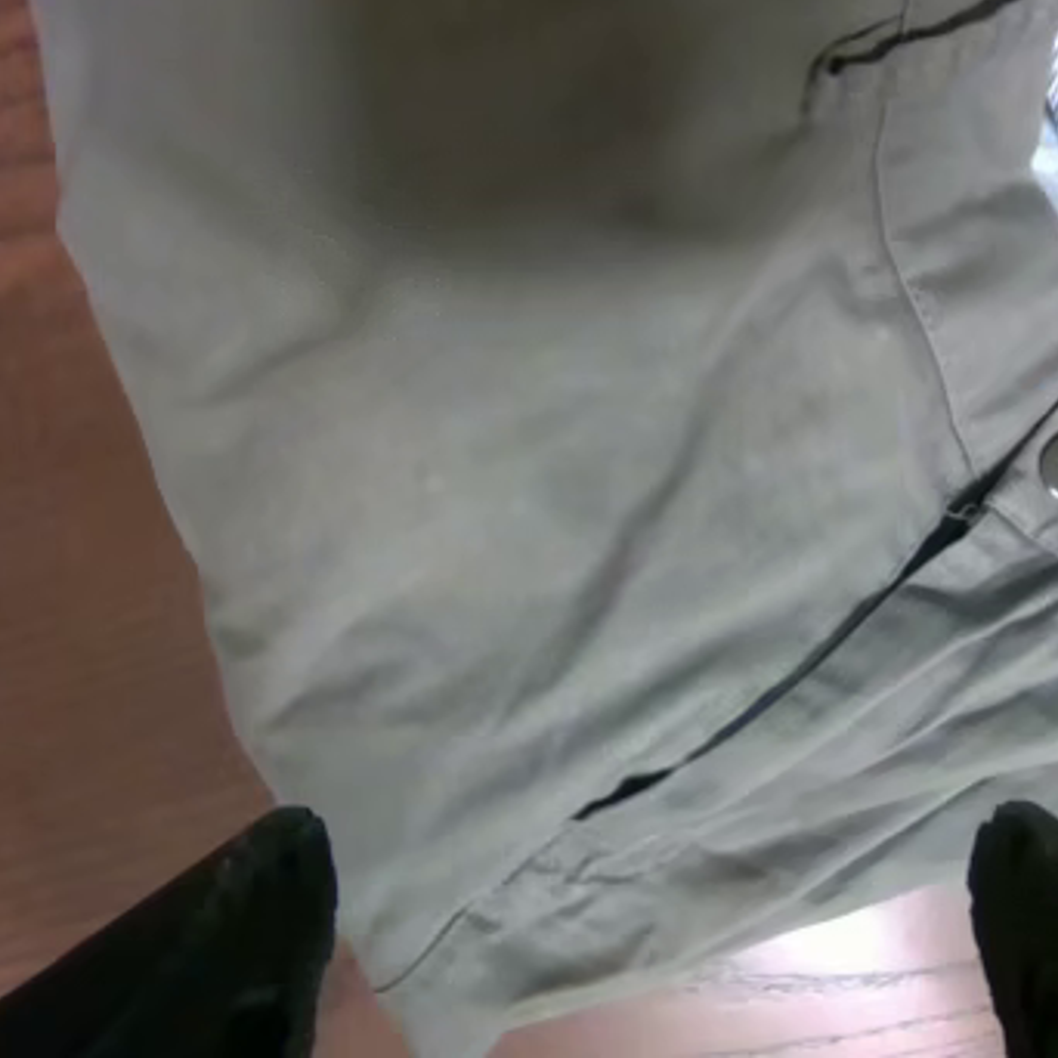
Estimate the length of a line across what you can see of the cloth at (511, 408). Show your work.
True span ~ 18.4 cm
Endpoints: (178, 525), (1057, 219)
Span in the image = sqrt((1057 - 178)**2 + (525 - 219)**2) = 931 px
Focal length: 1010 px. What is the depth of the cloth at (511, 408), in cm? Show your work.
Distance from the camera = focal length * true span / span in the image = 1010 * 18.4 / 931 = 20.0 cm
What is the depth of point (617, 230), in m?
0.183
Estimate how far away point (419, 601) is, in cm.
19.9
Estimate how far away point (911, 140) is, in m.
0.187
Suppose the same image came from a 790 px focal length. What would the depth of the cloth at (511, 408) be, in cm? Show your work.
Distance from the camera = focal length * true span / span in the image = 790 * 18.4 / 931 = 15.6 cm
